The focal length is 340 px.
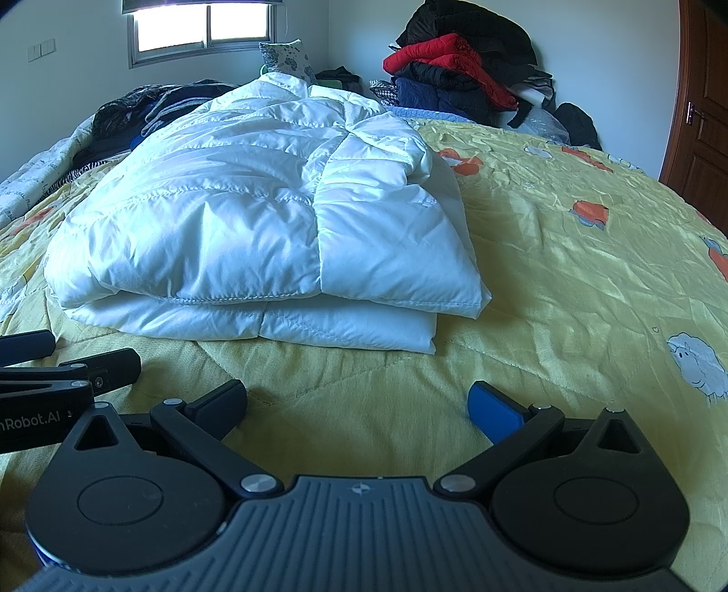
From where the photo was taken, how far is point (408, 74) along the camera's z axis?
4.637 feet

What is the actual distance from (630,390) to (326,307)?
6.80 inches

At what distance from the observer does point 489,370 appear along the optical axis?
156 millimetres

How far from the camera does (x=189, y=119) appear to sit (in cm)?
23.7

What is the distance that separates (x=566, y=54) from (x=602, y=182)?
1734 millimetres

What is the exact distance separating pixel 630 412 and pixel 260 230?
0.656ft

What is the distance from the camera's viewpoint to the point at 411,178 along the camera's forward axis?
16.8 cm

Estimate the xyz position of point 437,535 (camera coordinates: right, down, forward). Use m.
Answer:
(0.012, 0.036, 0.043)

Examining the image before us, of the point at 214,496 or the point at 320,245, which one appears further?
the point at 320,245

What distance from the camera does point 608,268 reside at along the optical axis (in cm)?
22.7

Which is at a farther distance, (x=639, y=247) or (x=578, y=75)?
(x=578, y=75)

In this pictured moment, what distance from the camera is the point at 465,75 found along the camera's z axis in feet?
4.180

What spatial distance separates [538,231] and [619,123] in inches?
77.64

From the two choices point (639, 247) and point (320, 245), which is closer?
point (320, 245)

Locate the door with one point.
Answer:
[705,109]

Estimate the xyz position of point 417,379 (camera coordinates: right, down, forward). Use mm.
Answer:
(27, 34, 153)

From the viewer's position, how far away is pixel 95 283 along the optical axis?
125mm

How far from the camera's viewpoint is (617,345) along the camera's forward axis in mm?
164
